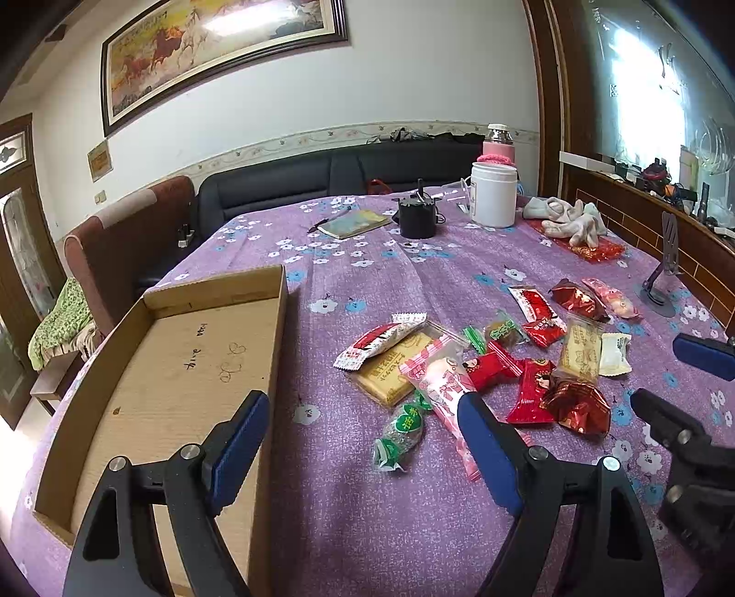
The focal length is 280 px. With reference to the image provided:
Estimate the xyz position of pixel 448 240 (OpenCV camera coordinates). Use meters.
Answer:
(0.126, -0.112, 0.391)

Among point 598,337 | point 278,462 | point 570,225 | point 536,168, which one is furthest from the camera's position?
point 536,168

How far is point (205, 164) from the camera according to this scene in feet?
4.683

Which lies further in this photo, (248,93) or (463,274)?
(248,93)

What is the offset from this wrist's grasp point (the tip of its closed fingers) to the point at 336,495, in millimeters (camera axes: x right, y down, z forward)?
(-15, 64, 3)

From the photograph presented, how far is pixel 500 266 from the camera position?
0.315m

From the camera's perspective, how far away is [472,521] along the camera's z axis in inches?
4.40

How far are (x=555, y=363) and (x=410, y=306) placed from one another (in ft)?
0.476

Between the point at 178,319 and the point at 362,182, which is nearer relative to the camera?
the point at 178,319

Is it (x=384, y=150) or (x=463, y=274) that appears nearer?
(x=463, y=274)

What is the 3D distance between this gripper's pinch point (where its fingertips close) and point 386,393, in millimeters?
55

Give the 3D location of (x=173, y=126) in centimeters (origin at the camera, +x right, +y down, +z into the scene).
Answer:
(-126.3, -127.3, 123.3)

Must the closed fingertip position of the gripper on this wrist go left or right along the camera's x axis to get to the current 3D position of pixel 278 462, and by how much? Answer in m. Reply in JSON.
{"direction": "left", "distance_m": 0.052}

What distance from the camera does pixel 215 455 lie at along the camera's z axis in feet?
0.218

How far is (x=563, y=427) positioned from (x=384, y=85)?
1769 millimetres

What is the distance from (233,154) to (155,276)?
92.3 cm

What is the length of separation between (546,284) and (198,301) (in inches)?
16.36

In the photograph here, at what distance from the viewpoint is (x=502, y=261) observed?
32.0 centimetres

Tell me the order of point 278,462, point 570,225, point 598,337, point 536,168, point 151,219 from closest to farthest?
point 278,462 → point 598,337 → point 570,225 → point 151,219 → point 536,168

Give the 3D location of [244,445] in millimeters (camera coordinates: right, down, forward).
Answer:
(-39, 42, 80)

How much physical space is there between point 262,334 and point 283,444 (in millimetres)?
121

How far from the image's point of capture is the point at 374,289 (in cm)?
29.8

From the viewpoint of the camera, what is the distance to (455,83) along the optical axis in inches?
46.52

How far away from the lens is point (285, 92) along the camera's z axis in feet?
4.011

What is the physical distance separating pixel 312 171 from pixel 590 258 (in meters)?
1.348

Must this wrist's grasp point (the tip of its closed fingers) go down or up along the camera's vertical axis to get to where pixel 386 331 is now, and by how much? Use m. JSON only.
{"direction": "up", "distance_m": 0.023}

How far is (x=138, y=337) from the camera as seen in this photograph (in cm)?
25.9
